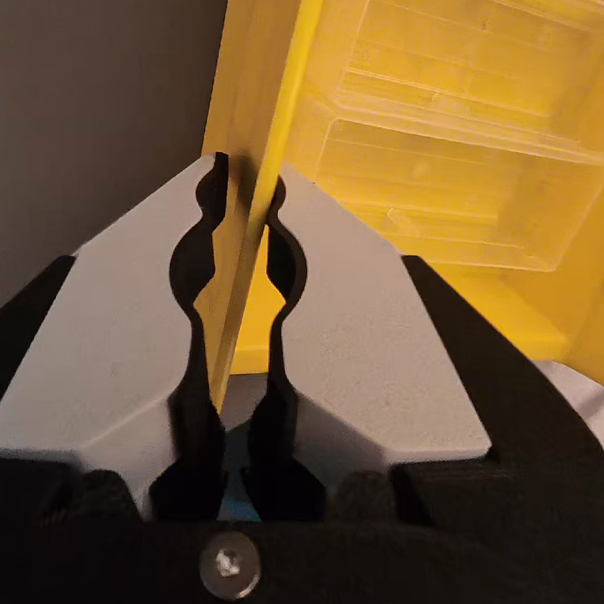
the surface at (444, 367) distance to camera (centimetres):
8.0
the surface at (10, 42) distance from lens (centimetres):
15.3
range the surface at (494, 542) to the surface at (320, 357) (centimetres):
2.9
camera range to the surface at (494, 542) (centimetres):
6.3
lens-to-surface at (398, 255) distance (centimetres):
9.7
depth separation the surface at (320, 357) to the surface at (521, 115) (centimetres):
15.8
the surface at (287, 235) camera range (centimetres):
10.1
